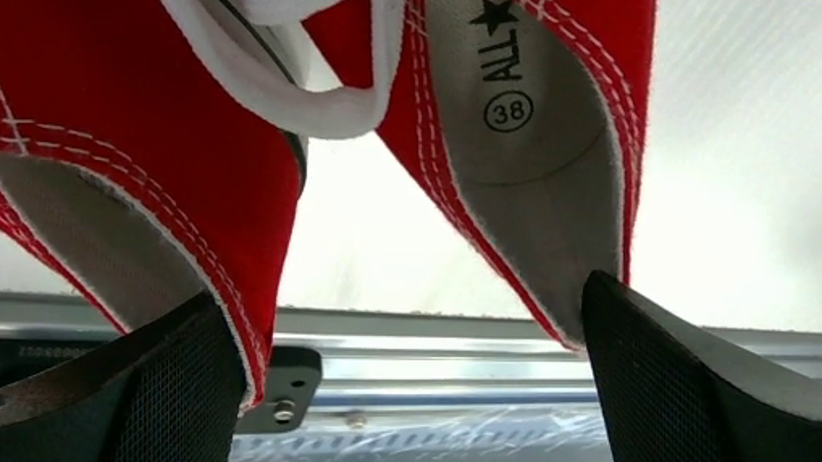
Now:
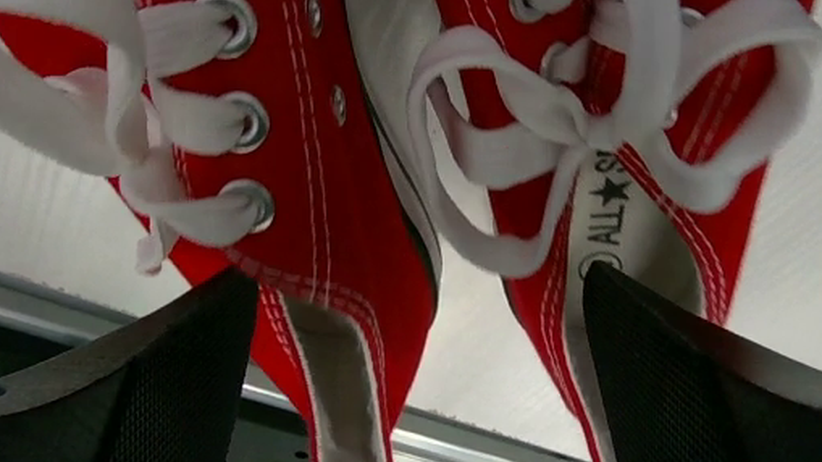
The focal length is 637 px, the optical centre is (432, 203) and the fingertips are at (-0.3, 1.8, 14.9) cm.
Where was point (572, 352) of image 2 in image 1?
[478, 212]
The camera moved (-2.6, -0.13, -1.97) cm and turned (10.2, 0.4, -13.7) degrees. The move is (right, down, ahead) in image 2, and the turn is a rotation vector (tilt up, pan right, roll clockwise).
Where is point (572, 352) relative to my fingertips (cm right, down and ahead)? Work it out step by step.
Match in image 1: (478, 212)
Lens distortion: small
With the camera's turn undone = (478, 212) rotated by (-10.2, -0.4, 13.7) degrees = (457, 336)
Shift in x = 457 - 572 = -115 px
Pixels from centre = 457 - 432 = 25 px
Depth = (focal length * move right - pixels from centre * move ahead) / shift = (637 * (-2.6) - 25 * (-1.97)) / (-115) = (-1656.2 - (-49.25)) / (-115) = -1606.95 / (-115) = 14.0 cm
Right of the camera = (x - centre x) * depth / focal length = (572 - 432) * 14.0 / 637 = 3.1 cm
Down from the camera = (y - centre y) * depth / focal length = (352 - 203) * 14.0 / 637 = 3.3 cm
From the fingertips = (right, down, depth) - fingertips = (3.1, 3.3, 14.0) - (-0.3, 1.8, 14.9) = (3.4, 1.5, -0.9) cm
Is that point where the fingertips would close? maybe
